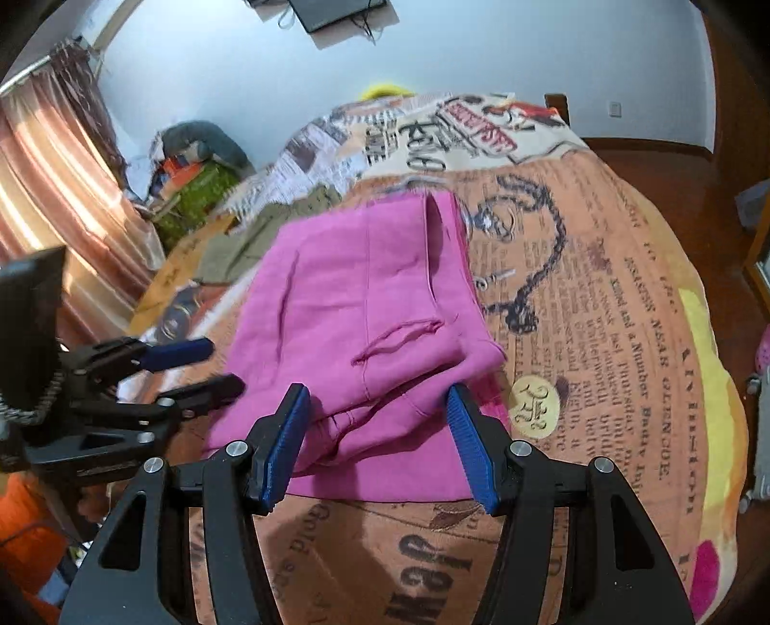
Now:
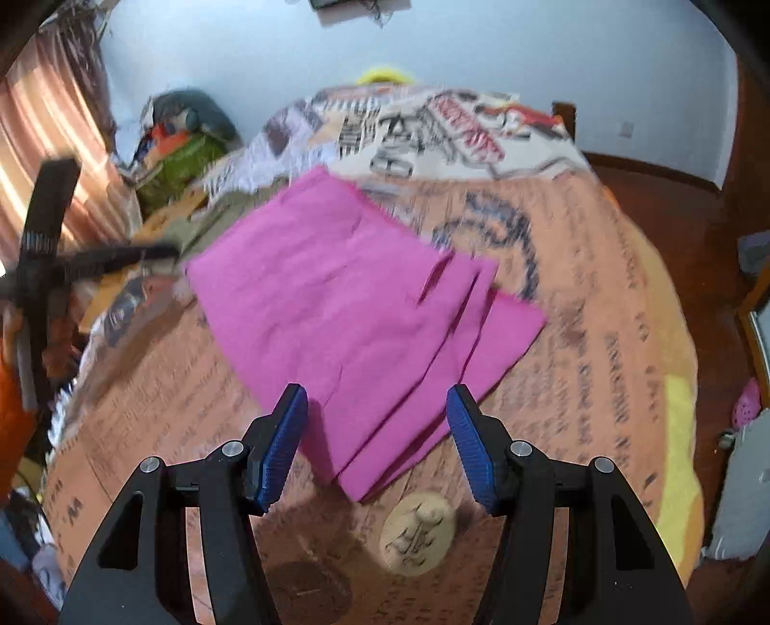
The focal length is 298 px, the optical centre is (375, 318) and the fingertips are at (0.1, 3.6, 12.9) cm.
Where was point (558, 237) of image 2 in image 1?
[573, 198]
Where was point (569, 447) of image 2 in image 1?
[619, 331]
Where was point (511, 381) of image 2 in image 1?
[564, 297]
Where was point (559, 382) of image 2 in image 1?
[599, 293]
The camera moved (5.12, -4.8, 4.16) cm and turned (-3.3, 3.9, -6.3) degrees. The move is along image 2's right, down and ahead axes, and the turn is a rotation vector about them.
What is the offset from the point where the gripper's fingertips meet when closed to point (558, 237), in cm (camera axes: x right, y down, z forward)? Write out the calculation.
Match in image 1: (573, 198)
Lens distortion: too large to triangulate
Depth ≈ 19.4 cm
Right of the camera ≈ 14.2 cm
Down from the camera ≈ -6.3 cm
From the fingertips = (right, down, depth) - fingertips = (14.2, -6.3, 19.4) - (0.1, 3.6, 12.9) = (14.1, -9.9, 6.5) cm
Is that point where the fingertips would close? no
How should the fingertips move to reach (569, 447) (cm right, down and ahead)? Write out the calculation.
Match in image 1: (619, 331)
Lens distortion: too large to triangulate
Depth ≈ 11.5 cm
Right of the camera ≈ 9.7 cm
Down from the camera ≈ 6.4 cm
From the fingertips = (right, down, depth) - fingertips = (9.7, 6.4, 11.5) - (0.1, 3.6, 12.9) = (9.6, 2.8, -1.4) cm
Is that point where the fingertips would close? no
